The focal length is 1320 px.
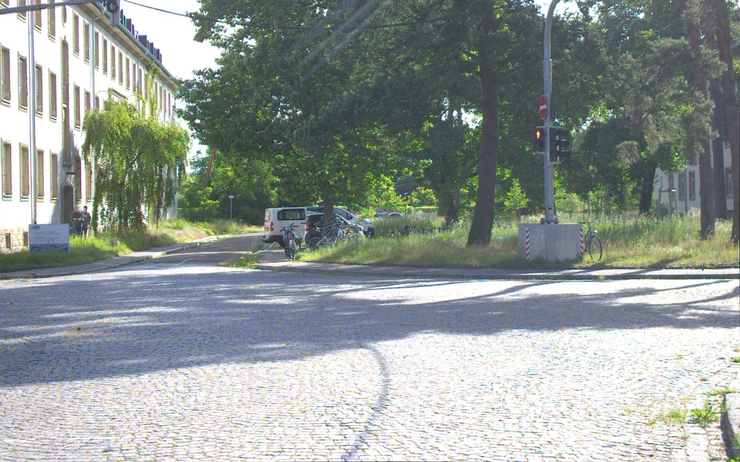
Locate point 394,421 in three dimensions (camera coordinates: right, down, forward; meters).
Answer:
(0.19, 1.40, 9.52)

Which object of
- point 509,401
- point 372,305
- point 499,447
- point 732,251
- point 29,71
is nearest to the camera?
point 499,447

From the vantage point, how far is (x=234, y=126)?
2073 inches

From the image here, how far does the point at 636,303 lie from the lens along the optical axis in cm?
2089

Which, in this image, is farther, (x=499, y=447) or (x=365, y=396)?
(x=365, y=396)

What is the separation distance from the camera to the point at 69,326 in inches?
712

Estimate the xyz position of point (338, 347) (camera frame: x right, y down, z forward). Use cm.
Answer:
(-32, 133, 1468)

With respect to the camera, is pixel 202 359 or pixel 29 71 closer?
pixel 202 359

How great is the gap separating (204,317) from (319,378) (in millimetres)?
7466

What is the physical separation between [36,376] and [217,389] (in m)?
2.27

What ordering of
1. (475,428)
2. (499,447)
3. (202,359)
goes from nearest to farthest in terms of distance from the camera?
(499,447), (475,428), (202,359)

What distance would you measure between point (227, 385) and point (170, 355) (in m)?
2.67

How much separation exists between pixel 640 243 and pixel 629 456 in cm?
3214

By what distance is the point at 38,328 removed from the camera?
17.7m

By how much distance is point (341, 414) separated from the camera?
9.86m

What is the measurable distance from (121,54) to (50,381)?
63.7 m

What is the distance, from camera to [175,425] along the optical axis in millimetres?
9387

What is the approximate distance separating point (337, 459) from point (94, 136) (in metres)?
58.2

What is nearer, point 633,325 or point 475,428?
point 475,428

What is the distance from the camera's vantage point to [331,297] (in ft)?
76.0

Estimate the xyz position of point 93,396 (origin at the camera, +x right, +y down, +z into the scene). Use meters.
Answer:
(-2.27, 1.40, 10.93)

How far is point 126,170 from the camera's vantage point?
6242 cm

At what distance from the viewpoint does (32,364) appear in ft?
44.4
